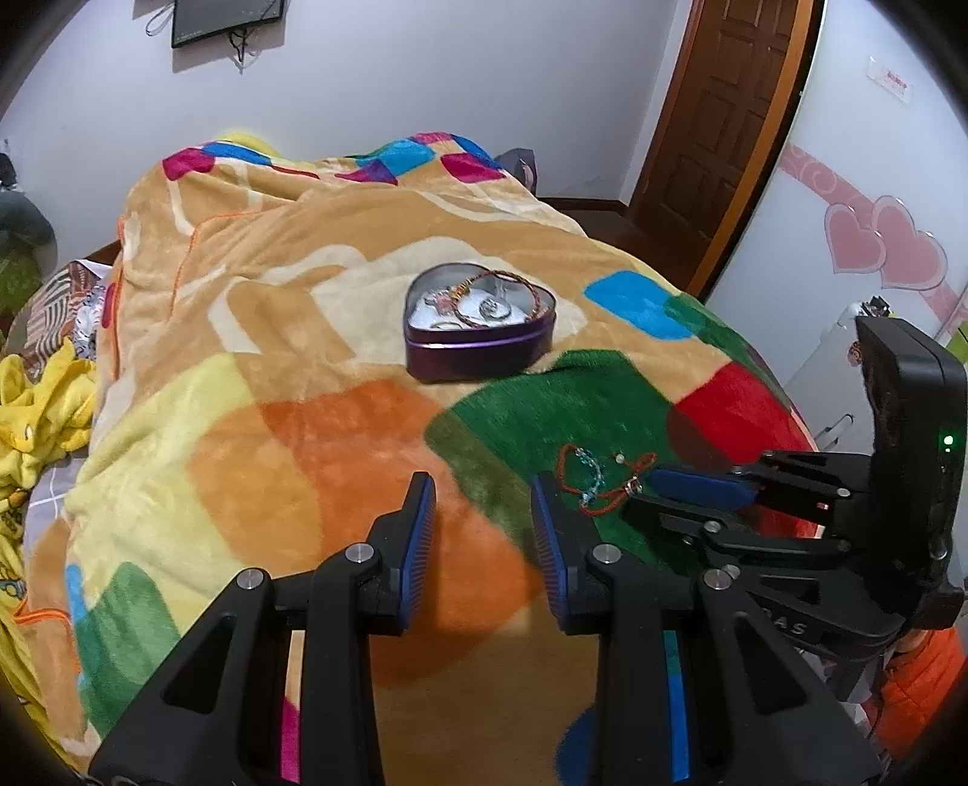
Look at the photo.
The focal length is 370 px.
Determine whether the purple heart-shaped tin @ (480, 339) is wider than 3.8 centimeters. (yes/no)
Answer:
Yes.
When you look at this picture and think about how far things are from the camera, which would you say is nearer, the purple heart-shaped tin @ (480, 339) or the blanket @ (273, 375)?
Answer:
The blanket.
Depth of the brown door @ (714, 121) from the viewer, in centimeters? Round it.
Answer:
122 centimeters.
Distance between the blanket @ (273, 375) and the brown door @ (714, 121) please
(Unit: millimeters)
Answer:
2100 millimeters.
